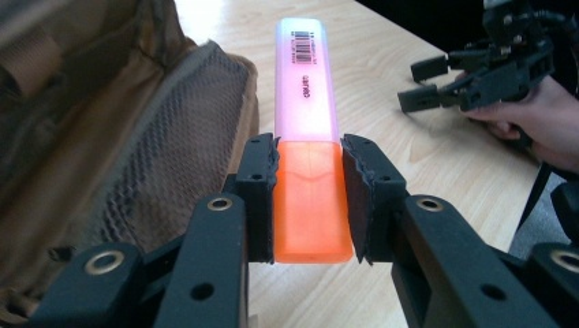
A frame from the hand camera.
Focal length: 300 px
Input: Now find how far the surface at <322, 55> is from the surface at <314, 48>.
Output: 0.6 centimetres
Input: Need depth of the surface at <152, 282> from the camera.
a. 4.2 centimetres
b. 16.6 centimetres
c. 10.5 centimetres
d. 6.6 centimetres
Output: d
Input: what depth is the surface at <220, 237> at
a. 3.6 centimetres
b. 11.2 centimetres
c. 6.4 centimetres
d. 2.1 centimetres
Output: c
